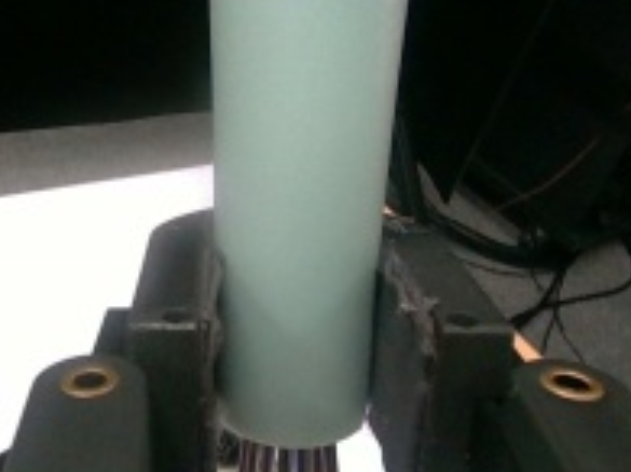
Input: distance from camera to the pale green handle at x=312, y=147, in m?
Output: about 0.082 m
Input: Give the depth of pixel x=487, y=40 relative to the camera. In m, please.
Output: about 1.368 m
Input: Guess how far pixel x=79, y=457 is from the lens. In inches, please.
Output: about 2.3 in
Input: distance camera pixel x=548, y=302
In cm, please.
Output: about 161.4 cm
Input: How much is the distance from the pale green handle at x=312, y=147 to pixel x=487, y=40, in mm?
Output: about 1370 mm
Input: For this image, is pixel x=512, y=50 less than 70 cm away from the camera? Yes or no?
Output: no
